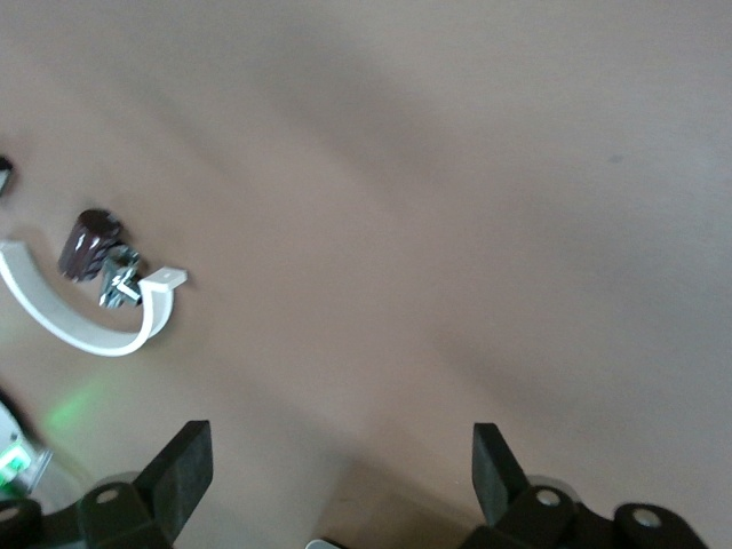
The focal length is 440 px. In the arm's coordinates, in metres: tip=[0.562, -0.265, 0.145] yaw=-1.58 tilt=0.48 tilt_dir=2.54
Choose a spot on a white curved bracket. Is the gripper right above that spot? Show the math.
White curved bracket: at (29, 286)
Going straight down, the gripper lands at: (416, 272)
Gap right in the picture: about -0.351 m
Gap up in the picture: about -0.053 m
Picture right, in the arm's axes = (cos(yaw), sin(yaw)) = (cos(-1.58), sin(-1.58)) = (-0.009, -1.000)
Picture up, in the arm's axes = (-sin(yaw), cos(yaw)) = (1.000, -0.009)
Move = gap right * picture right + gap up * picture up = -0.351 * (-0.009, -1.000) + (-0.053) * (1.000, -0.009) = (-0.050, 0.351) m
Goal = tip + move = (0.562, -0.265) + (-0.050, 0.351) = (0.512, 0.086) m
Length of the move = sqrt((-0.050)^2 + 0.351^2) = 0.355 m
Lined up (within 0.02 m)? 0.355 >= 0.02, so no
